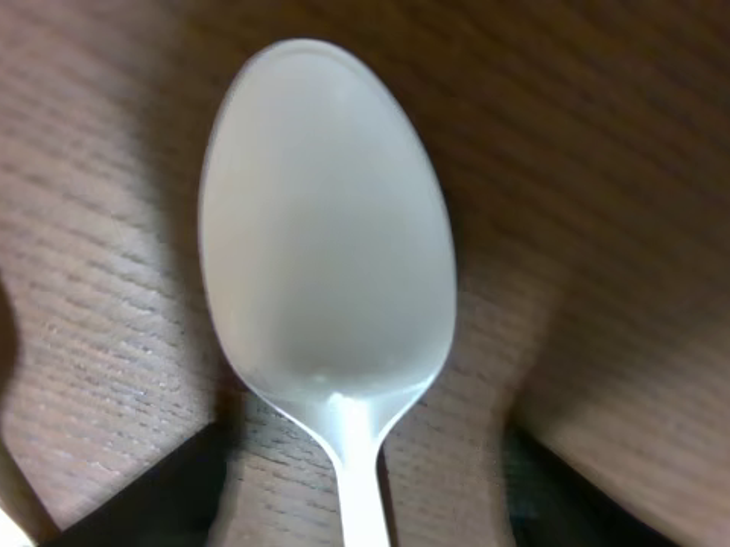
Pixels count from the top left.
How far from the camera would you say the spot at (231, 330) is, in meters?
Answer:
0.079
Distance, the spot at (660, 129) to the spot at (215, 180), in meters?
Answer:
0.061
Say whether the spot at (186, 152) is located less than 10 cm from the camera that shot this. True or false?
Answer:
true
